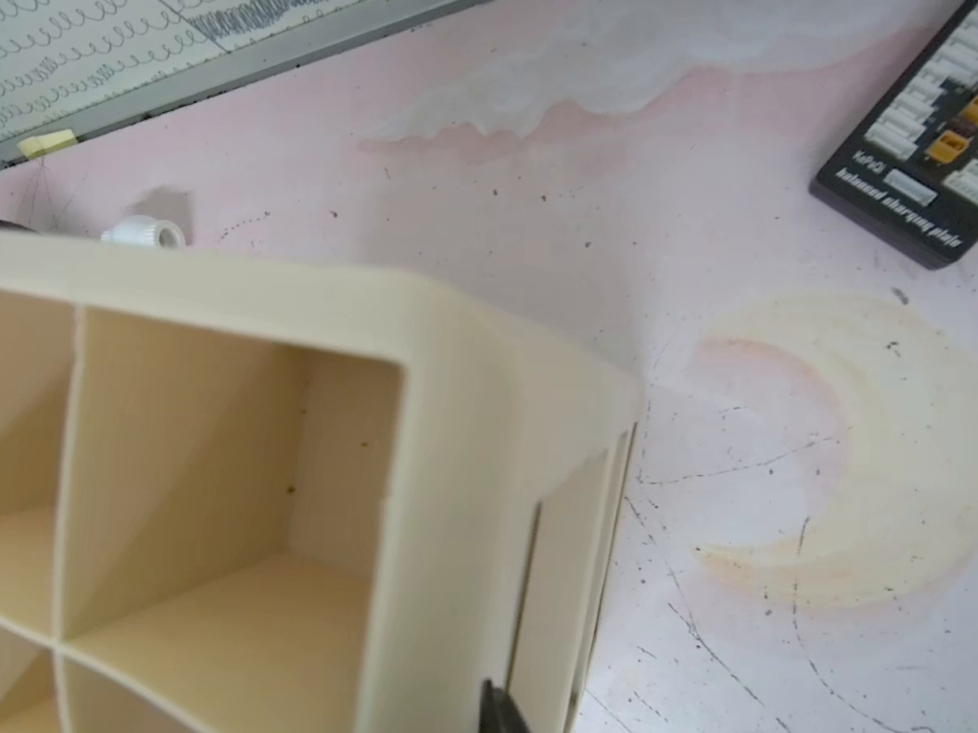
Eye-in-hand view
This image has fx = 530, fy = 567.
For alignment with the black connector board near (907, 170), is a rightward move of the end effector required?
Yes
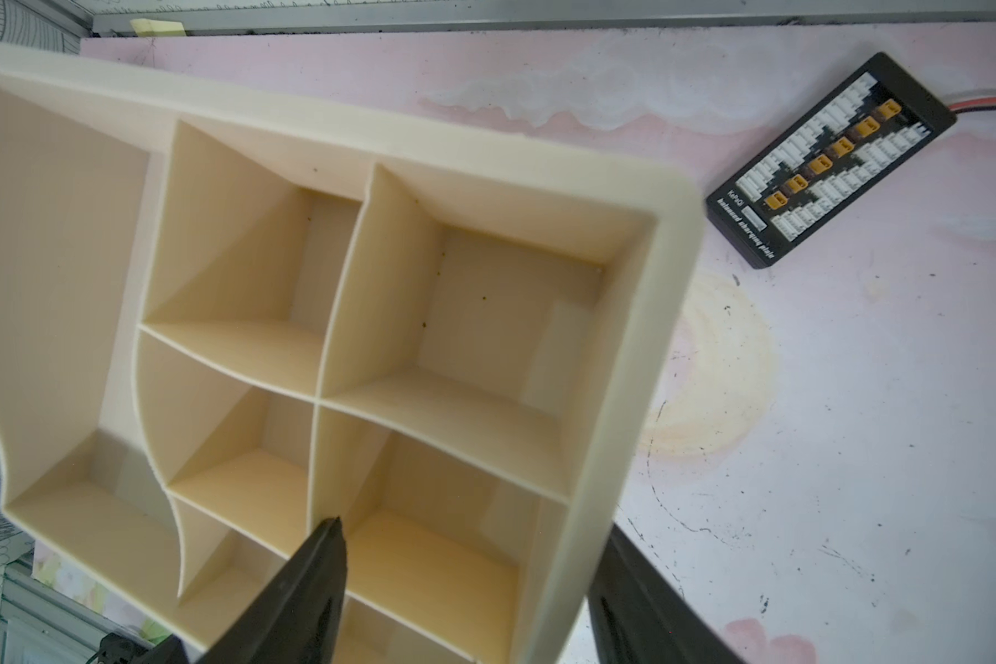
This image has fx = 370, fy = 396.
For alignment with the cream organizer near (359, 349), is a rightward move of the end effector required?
No
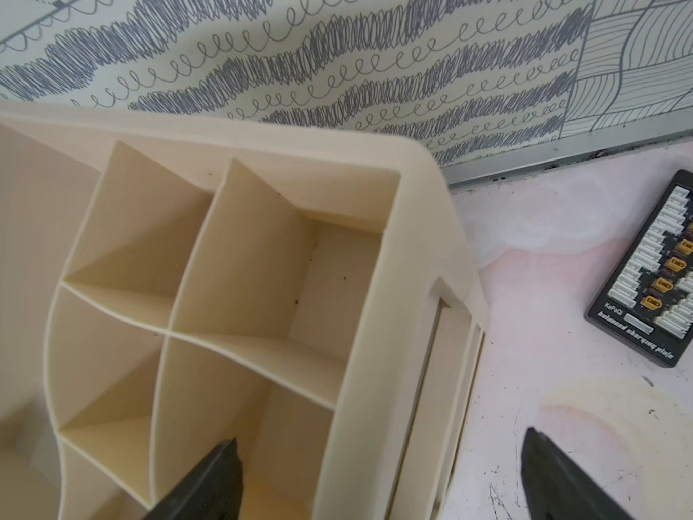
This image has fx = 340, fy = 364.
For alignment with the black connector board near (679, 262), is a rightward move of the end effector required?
Yes
